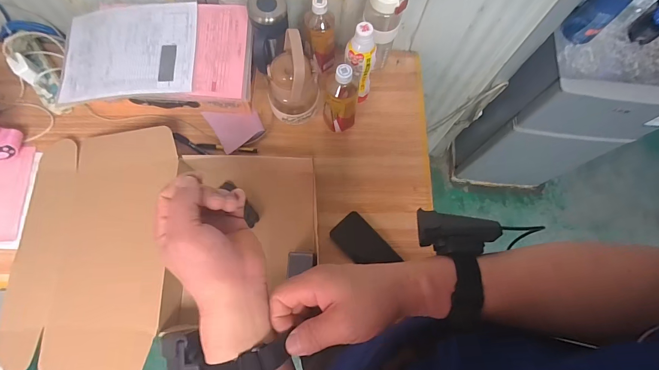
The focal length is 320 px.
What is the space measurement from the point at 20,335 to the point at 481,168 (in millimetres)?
1490

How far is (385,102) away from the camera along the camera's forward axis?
2.464 feet

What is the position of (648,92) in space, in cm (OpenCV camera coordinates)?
(81.7, -23.7, 83.1)

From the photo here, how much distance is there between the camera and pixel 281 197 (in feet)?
2.263

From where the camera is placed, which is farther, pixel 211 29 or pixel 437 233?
pixel 211 29

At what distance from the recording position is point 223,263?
28.1cm

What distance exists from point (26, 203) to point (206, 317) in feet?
2.165

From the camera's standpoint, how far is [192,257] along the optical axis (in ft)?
0.878

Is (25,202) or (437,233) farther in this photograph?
(25,202)

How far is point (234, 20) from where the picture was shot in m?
0.691

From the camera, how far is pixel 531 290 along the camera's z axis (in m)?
0.285

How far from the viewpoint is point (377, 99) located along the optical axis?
0.761m

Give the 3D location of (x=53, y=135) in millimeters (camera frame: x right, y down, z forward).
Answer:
(-612, -110, 719)

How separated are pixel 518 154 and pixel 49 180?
5.070ft

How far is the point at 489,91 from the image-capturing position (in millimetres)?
957

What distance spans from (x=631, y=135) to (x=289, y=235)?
3.355 feet

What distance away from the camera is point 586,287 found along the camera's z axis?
0.274 metres

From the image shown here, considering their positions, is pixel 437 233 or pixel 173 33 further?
pixel 173 33

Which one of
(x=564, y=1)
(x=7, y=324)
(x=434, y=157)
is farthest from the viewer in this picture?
(x=434, y=157)

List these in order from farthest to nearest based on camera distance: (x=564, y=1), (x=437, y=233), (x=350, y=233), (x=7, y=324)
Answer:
(x=350, y=233) → (x=564, y=1) → (x=7, y=324) → (x=437, y=233)

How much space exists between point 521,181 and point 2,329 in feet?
5.467

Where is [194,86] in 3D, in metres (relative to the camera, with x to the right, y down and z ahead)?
(-0.275, -0.200, 0.657)

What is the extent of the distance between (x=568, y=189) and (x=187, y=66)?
1.562m
